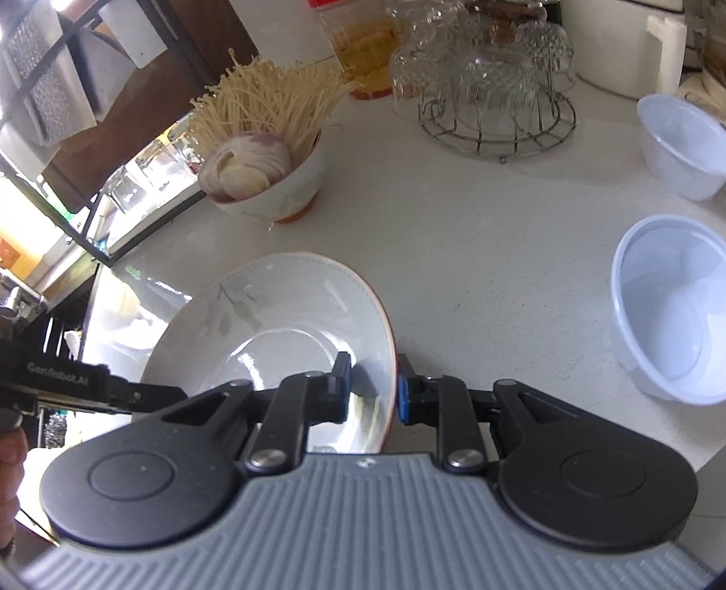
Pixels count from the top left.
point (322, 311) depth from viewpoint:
184 millimeters
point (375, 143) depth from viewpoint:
339 millimeters
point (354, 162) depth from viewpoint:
332 millimeters
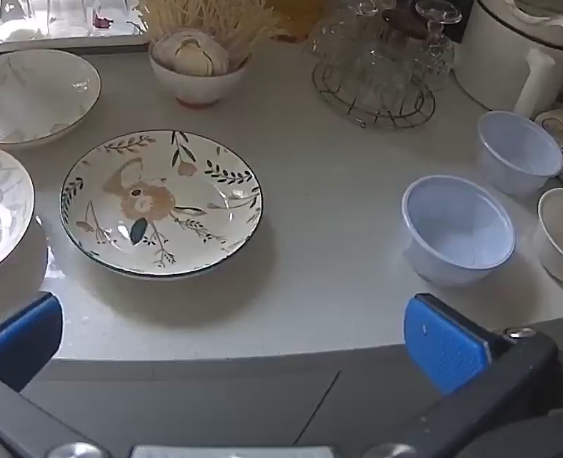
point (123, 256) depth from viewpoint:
453 millimeters
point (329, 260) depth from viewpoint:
499 millimeters
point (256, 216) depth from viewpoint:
477 millimeters
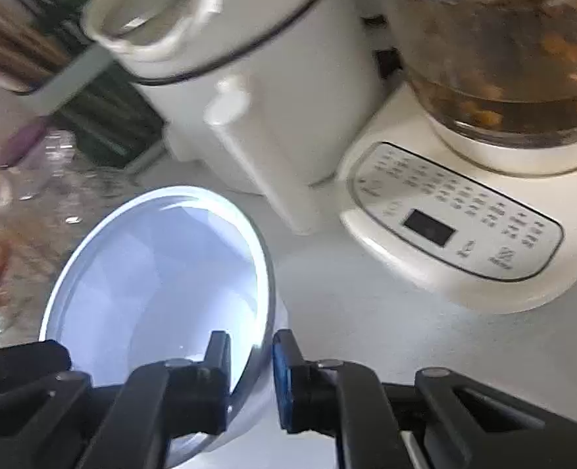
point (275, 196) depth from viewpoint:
291 millimeters
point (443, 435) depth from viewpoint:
74 millimeters
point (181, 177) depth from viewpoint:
440 millimeters
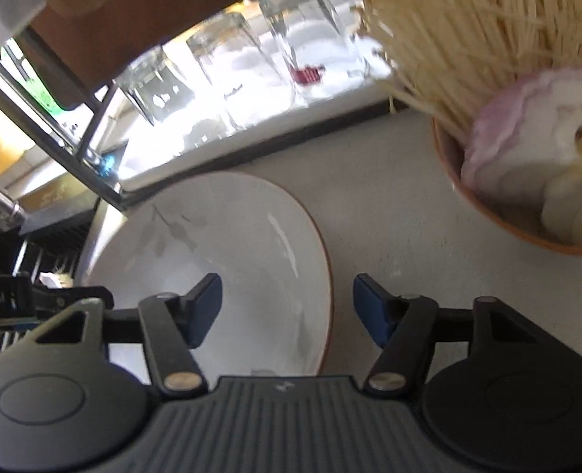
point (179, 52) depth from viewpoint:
262 millimeters
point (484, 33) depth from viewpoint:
105 millimeters
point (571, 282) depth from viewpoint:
133 millimeters
